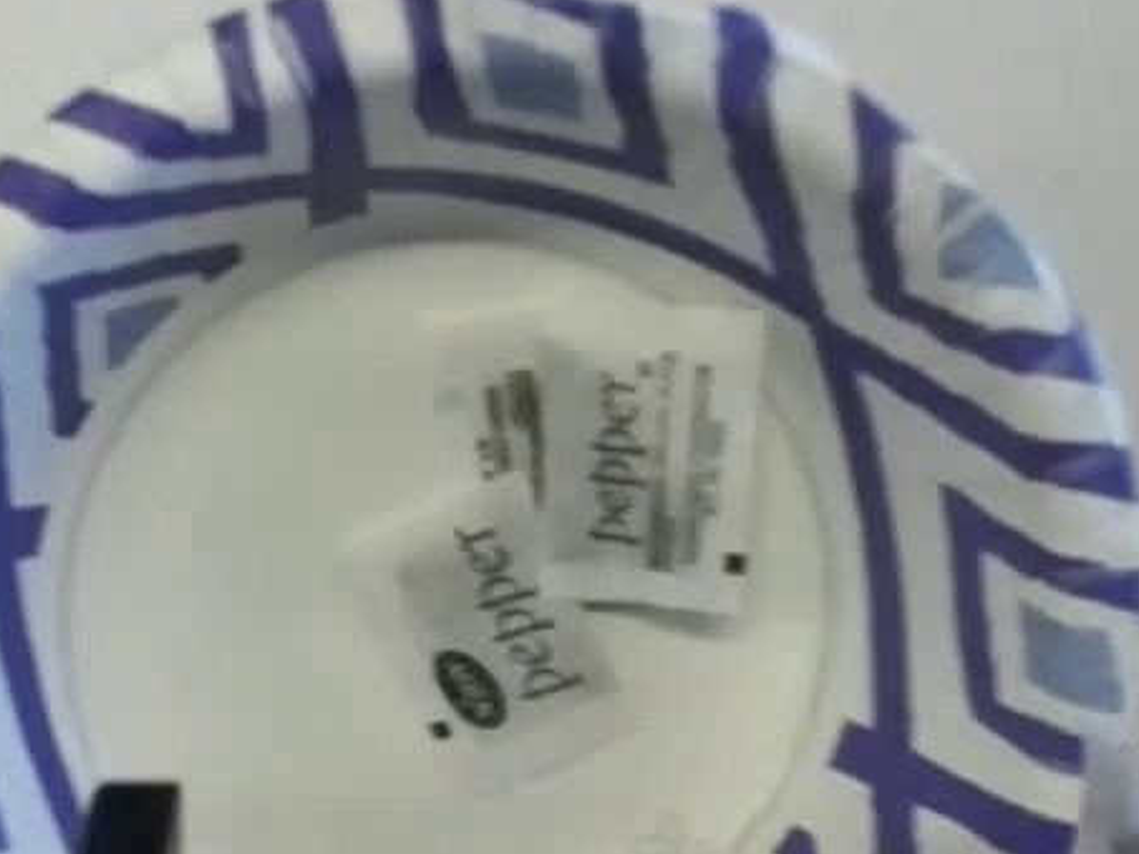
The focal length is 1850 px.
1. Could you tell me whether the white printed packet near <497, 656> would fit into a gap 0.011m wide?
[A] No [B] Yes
[A]
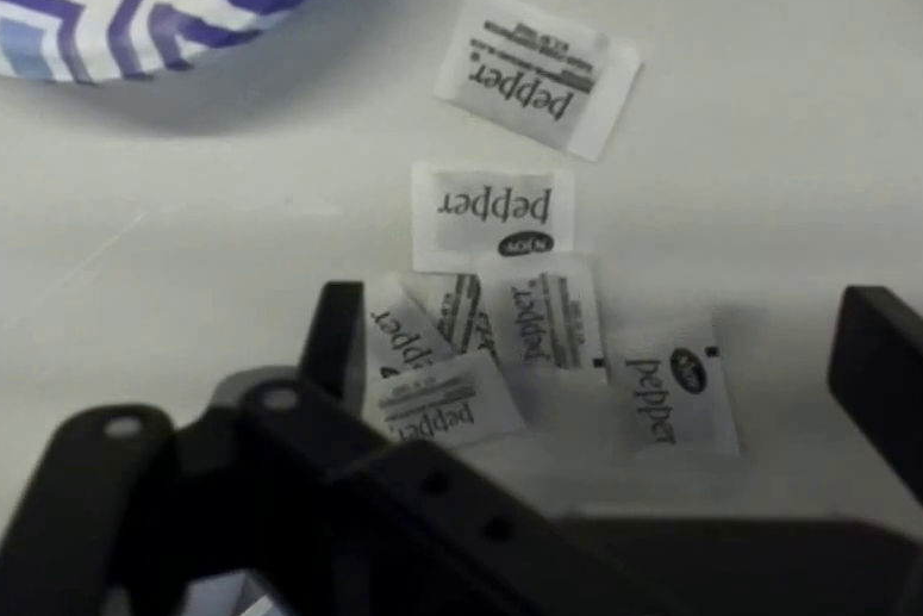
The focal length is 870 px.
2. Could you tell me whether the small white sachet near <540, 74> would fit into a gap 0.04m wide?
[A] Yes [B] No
[A]
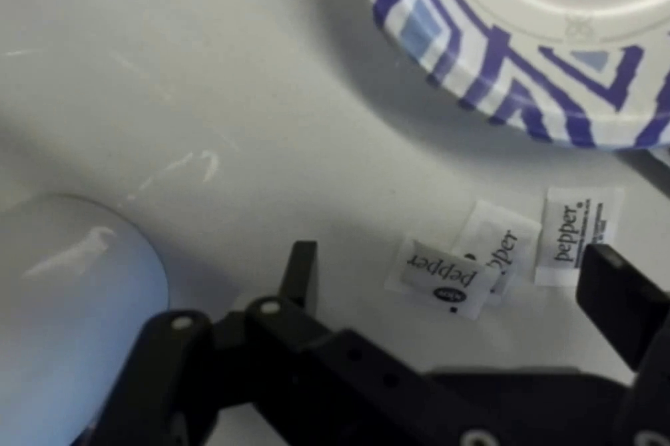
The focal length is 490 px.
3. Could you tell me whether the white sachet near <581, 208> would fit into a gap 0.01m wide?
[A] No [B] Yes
[A]
